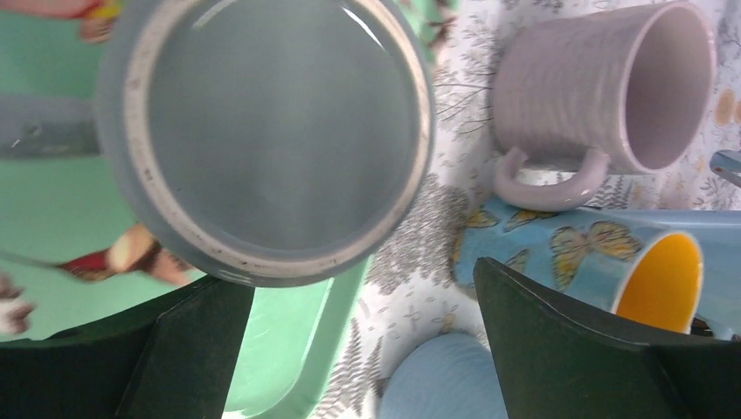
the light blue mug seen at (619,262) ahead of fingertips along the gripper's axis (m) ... 0.01
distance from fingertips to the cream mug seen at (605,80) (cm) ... 15
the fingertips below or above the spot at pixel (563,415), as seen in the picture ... above
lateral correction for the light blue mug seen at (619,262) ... right
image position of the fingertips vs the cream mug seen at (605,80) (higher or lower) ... lower
